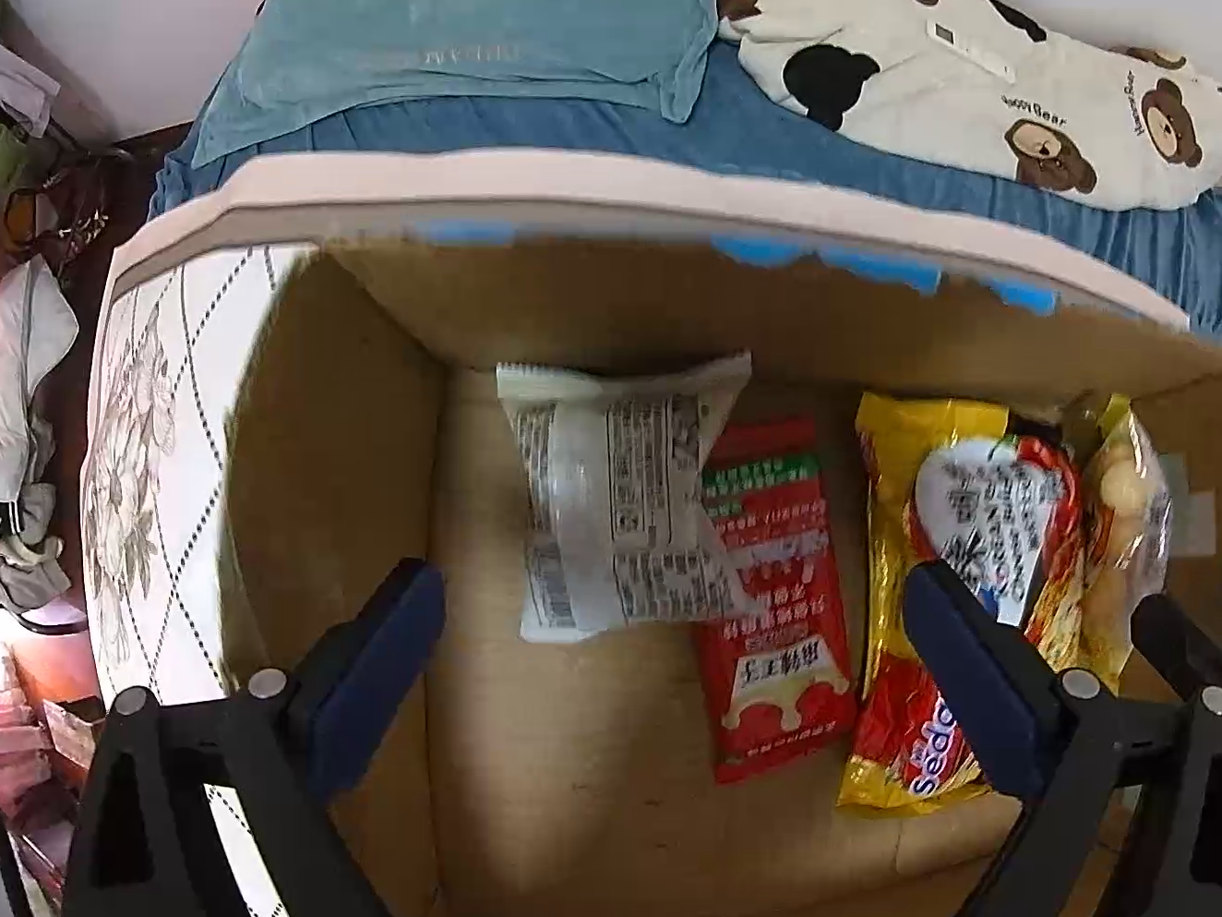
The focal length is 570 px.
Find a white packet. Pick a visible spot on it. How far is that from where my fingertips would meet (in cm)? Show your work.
Where the fingertips would meet: at (669, 545), depth ≈ 13.1 cm
White packet: at (616, 501), depth ≈ 16.1 cm
Forward = object depth - fingertip depth = 16.1 - 13.1 = 3.0 cm
Right of the fingertips ≈ -1.5 cm
Down from the fingertips ≈ -0.5 cm
Total distance = sqrt(forward^2 + right^2 + down^2) = sqrt(3.0^2 + (-1.5)^2 + (-0.5)^2) = 3.4 cm
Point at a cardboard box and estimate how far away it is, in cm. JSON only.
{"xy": [372, 363], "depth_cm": 13.7}
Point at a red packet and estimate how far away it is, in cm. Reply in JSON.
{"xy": [778, 603], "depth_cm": 19.1}
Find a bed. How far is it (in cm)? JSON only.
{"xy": [944, 178], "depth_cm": 66.4}
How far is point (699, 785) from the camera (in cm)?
18.1
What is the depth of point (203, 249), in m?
0.200
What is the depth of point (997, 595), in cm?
17.2
